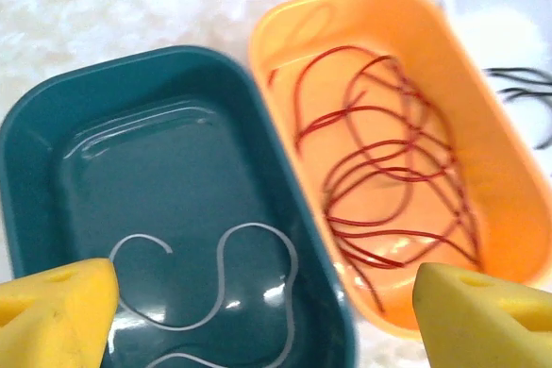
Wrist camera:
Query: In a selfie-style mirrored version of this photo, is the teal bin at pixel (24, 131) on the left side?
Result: no
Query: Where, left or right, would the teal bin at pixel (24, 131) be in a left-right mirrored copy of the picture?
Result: right
